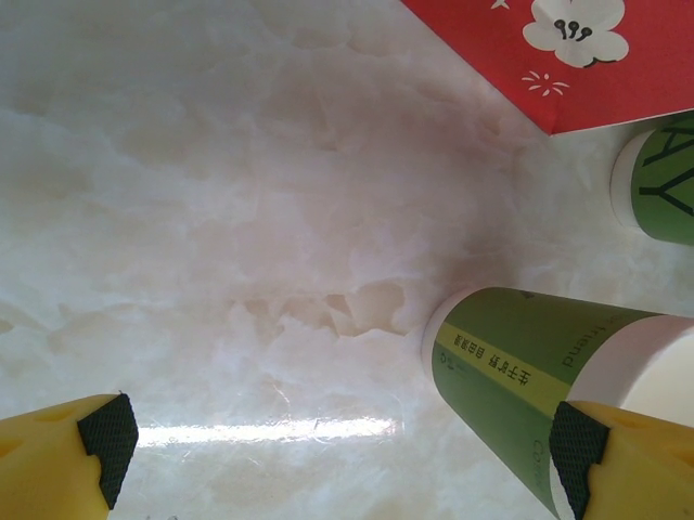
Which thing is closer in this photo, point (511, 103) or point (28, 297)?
point (28, 297)

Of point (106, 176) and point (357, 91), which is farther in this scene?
point (357, 91)

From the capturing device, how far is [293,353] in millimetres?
194

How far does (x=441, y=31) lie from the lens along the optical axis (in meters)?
0.190

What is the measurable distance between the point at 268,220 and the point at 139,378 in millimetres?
84

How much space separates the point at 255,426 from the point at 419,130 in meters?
0.155

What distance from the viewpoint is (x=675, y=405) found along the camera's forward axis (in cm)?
11.5

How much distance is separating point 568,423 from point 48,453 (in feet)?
0.321

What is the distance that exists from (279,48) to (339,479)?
20.1 cm

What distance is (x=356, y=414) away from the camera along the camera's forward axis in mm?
209

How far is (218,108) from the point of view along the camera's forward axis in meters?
0.169

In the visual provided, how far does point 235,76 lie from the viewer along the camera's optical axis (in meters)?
0.169

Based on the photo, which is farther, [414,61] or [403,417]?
[403,417]

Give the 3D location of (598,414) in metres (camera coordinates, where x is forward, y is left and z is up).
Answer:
(0.082, -0.050, -0.029)

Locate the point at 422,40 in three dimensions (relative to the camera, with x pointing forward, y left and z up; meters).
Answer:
(0.192, -0.037, 0.101)

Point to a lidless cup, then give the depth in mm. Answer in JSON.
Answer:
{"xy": [521, 358], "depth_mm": 147}

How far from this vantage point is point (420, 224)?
20.6 centimetres

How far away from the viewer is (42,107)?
0.150 metres
